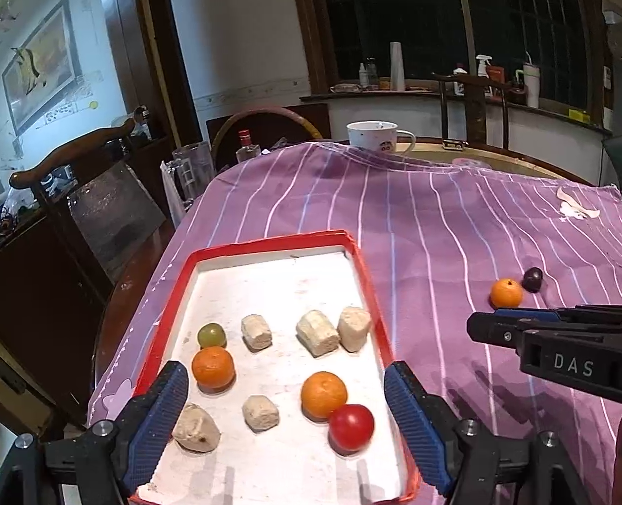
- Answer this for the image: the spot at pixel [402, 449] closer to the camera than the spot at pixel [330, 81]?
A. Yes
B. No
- A
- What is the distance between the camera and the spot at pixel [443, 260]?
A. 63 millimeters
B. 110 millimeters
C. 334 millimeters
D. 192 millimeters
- C
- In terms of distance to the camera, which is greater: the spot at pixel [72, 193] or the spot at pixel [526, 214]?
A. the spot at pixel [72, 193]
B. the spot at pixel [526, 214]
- A
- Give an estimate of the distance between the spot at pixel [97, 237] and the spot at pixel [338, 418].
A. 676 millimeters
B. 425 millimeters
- A
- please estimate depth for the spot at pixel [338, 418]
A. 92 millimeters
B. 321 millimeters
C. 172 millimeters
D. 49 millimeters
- C
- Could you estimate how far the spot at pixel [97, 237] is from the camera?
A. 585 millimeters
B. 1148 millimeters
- A
